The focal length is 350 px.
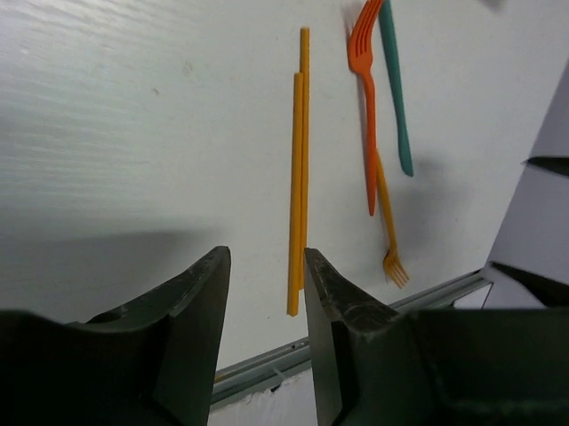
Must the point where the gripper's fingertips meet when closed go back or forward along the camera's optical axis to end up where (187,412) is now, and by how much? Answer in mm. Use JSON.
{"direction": "back", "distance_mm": 64}

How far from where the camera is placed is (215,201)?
0.205 meters

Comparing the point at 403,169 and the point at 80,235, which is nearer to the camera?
the point at 80,235

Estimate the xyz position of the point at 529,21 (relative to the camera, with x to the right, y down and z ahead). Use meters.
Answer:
(0.293, -0.227, 0.403)

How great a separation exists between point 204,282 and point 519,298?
0.788 metres

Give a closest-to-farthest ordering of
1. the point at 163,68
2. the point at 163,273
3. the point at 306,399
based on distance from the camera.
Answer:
1. the point at 163,68
2. the point at 163,273
3. the point at 306,399

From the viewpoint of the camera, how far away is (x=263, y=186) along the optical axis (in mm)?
225

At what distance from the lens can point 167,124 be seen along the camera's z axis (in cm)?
17.0

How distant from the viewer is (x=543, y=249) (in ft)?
2.126

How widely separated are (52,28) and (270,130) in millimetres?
117

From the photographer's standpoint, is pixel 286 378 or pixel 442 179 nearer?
pixel 286 378

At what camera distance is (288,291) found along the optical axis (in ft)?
0.923

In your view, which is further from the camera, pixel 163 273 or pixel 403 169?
pixel 403 169

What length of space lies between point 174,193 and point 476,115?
1.213ft

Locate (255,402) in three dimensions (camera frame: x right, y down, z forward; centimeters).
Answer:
(-1.9, 16.2, 30.1)

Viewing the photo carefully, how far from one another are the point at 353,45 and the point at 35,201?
0.204 metres

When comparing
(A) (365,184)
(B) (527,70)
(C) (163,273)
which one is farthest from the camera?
(B) (527,70)

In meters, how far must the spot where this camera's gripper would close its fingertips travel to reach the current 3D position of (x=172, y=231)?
0.069

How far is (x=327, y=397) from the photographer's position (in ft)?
0.251

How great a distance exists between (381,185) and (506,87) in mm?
261

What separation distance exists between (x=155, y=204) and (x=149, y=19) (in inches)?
3.37

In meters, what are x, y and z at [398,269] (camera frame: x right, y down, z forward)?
(0.138, 0.060, 0.397)

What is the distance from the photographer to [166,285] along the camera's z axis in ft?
0.328

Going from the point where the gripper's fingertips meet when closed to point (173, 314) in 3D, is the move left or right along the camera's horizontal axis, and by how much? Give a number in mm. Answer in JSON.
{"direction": "left", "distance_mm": 18}

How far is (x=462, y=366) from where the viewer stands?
3.1 cm

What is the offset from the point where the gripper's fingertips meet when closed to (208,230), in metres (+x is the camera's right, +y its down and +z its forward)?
(-0.036, -0.008, 0.060)

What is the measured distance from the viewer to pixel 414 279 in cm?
45.1
